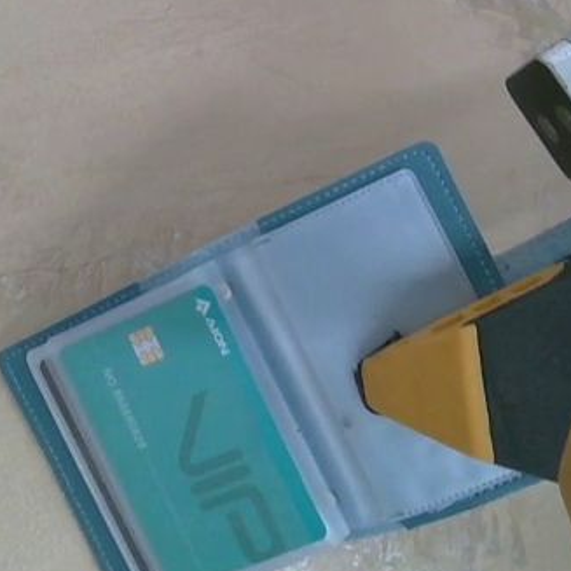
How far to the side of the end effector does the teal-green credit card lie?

left 1.1 cm

